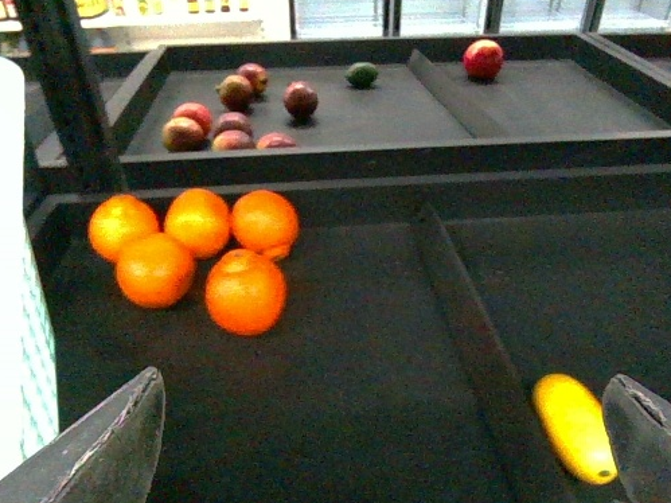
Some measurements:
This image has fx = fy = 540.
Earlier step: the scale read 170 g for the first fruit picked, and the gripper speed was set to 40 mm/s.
Operator: Tell me the distance from the viewpoint to the dark shelf at (312, 452). In meters, please.
Robot: ~0.512 meters
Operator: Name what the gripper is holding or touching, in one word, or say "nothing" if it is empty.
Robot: Nothing
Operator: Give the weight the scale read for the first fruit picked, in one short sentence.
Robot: The scale read 170 g for the first fruit picked.
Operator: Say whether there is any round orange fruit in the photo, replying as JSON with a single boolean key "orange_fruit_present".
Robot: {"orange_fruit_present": true}
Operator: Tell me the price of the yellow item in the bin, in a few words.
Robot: Can't tell from the photo.
Operator: If I'm looking through this camera, how far away is the spot at pixel (96, 428) (meters)?
Robot: ~0.079 meters
